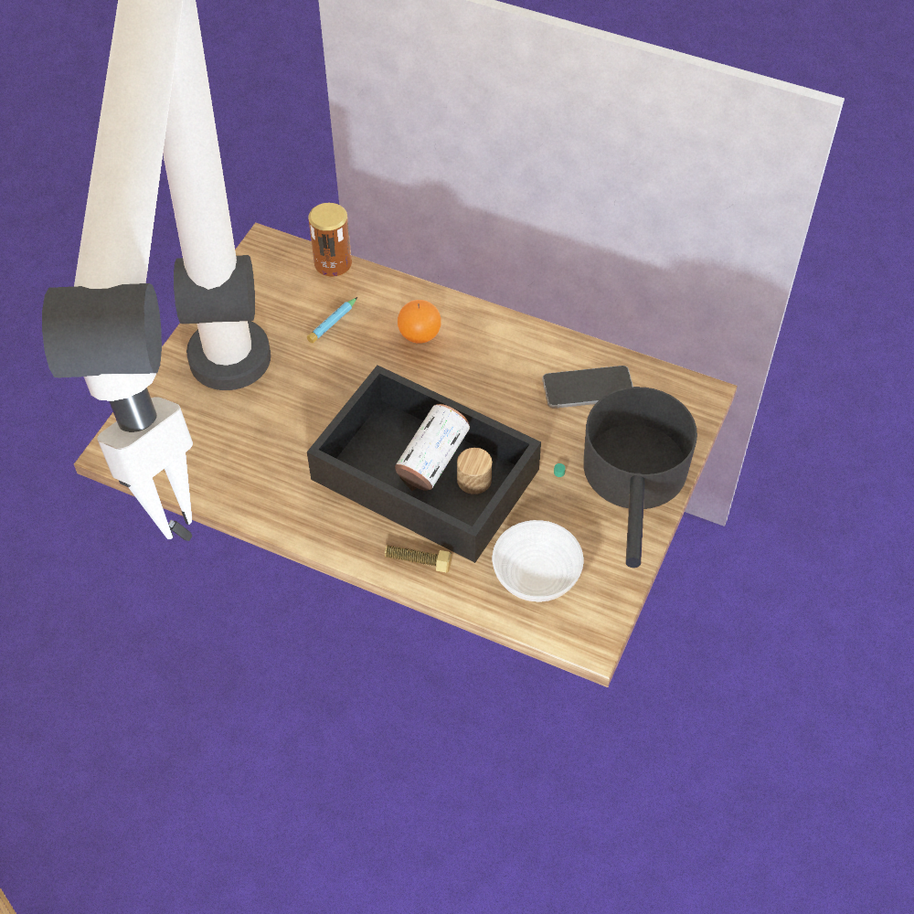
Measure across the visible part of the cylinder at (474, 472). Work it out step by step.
True size ≈ 7.1 cm
Opposite edges: (474, 448), (474, 494)
Size in the image = 494 - 448 = 46 px
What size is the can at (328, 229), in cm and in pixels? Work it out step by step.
True size ≈ 13.1 cm
Opposite edges: (326, 203), (333, 276)
Size in the image = √((333 - 326)² + (276 - 203)²) = 73 px
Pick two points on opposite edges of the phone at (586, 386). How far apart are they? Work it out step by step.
True size ≈ 14.4 cm
Opposite edges: (545, 391), (631, 382)
Size in the image = √((631 - 545)² + (391 - 382)²) = 86 px
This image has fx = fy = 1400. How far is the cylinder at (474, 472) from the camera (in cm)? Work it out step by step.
Depth = focal length · true size / size in the image = 1400 · 7.1 / 46 = 216.1 cm
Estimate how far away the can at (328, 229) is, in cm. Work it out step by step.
Depth = focal length · true size / size in the image = 1400 · 13.1 / 73 = 251.2 cm
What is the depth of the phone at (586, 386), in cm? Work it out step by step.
Depth = focal length · true size / size in the image = 1400 · 14.4 / 86 = 234.4 cm
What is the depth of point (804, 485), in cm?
325.3
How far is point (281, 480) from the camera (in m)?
2.214
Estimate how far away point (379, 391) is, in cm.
227.5
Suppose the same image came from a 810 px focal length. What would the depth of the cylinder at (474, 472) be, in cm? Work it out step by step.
Depth = focal length · true size / size in the image = 810 · 7.1 / 46 = 125.0 cm
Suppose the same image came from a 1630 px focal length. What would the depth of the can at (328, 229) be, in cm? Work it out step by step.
Depth = focal length · true size / size in the image = 1630 · 13.1 / 73 = 292.5 cm
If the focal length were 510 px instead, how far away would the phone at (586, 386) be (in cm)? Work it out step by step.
Depth = focal length · true size / size in the image = 510 · 14.4 / 86 = 85.4 cm
